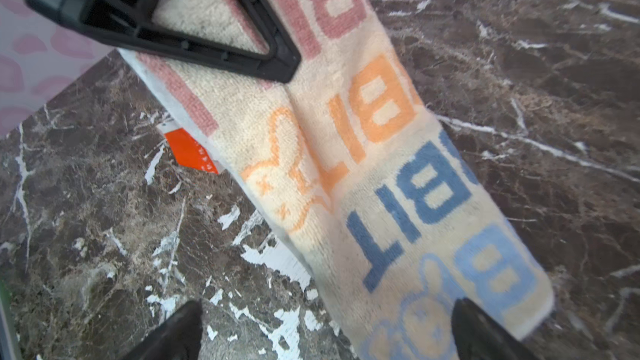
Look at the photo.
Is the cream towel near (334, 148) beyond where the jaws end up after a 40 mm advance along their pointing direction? yep
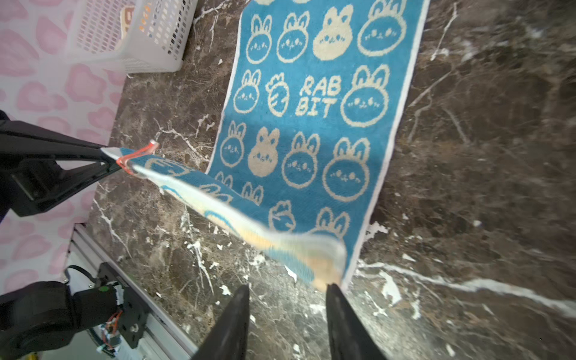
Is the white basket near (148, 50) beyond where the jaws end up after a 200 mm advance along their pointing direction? yep
